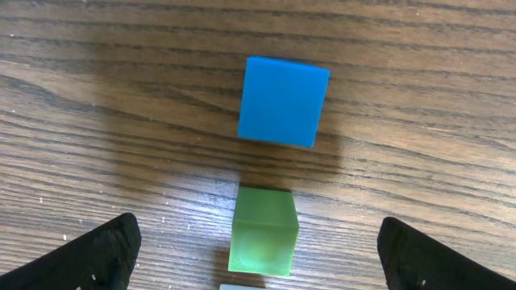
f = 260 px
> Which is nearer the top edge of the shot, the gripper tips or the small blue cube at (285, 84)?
The small blue cube at (285, 84)
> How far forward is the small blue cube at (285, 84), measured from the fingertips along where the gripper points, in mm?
13 mm
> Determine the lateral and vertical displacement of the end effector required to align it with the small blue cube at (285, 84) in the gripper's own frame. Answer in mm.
Right: 9 mm and up: 51 mm
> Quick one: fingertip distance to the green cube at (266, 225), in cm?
0.5 cm
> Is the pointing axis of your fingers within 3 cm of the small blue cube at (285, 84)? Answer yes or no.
No
